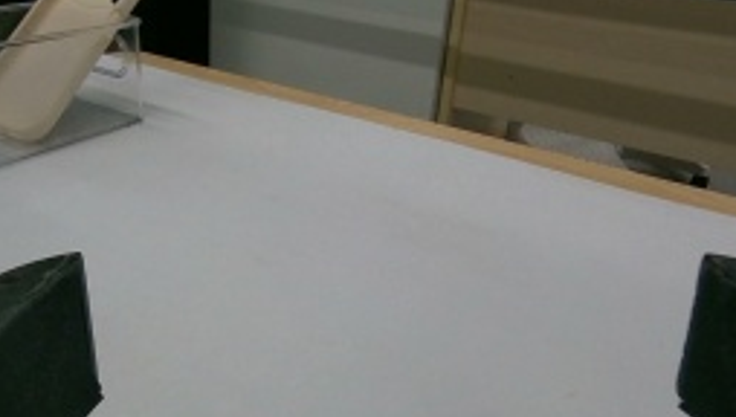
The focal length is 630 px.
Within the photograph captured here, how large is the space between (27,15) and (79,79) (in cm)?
8.6

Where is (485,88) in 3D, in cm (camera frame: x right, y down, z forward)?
(27.8, -28.7, 155.1)

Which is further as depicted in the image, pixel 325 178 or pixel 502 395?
pixel 325 178

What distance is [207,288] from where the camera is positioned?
10.90 inches

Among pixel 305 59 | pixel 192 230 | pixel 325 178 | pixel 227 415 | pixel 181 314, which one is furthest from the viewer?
pixel 305 59

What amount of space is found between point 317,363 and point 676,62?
131.0 centimetres

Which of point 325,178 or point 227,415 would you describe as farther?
point 325,178

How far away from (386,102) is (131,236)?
4.517 feet

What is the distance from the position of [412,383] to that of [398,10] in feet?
4.641

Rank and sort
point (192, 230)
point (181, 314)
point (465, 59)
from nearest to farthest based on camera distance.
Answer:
point (181, 314)
point (192, 230)
point (465, 59)

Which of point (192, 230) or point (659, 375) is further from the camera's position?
point (192, 230)

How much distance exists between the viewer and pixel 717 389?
0.092 m

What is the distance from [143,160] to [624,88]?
4.044ft

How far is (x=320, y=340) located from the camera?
0.827 ft

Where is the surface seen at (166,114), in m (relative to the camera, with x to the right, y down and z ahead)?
(-0.159, -0.074, 0.489)

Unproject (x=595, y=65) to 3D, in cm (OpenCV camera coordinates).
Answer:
(48.7, -30.7, 140.3)

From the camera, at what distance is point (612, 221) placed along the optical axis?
0.373m

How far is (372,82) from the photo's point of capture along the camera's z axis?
1.647 meters

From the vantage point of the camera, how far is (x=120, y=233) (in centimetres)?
31.4

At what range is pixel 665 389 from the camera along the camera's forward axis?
244 millimetres

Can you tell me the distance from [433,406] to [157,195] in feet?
0.694

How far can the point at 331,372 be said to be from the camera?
235 millimetres

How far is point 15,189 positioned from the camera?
0.349 m
